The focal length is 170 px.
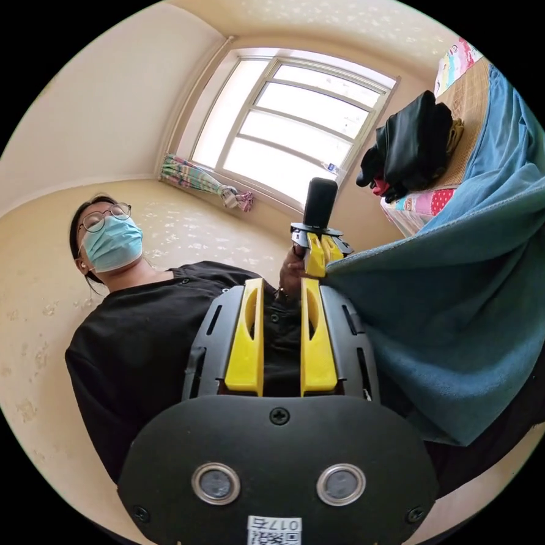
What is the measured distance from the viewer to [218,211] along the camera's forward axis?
182.3cm

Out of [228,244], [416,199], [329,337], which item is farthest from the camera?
[228,244]

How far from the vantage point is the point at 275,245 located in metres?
1.647

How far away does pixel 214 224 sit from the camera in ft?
4.898

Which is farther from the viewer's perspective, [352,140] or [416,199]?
[352,140]

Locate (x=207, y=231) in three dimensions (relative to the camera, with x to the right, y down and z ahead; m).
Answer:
(-0.529, -0.338, 1.324)

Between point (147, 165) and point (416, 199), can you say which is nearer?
point (416, 199)

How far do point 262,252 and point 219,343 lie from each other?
135.3 cm

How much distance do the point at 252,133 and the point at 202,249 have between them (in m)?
1.730

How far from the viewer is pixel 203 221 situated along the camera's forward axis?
1452 mm

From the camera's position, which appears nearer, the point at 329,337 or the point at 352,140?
the point at 329,337

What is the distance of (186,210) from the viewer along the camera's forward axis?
1516 mm

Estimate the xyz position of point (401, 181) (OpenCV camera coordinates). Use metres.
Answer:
(0.520, -0.383, 0.522)

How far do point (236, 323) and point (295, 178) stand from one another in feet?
6.582

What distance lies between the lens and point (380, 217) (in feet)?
4.631

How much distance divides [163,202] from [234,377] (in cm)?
194.5

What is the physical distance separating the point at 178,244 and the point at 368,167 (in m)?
1.156

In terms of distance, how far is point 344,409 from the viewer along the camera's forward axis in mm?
40

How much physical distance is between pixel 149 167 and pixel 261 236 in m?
2.127

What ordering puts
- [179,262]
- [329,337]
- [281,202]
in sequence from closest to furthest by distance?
1. [329,337]
2. [179,262]
3. [281,202]

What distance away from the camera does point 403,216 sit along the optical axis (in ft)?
2.292

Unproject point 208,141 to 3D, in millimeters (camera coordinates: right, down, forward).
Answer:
(-931, -1894, 1970)

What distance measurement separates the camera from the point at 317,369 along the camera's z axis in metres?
0.061
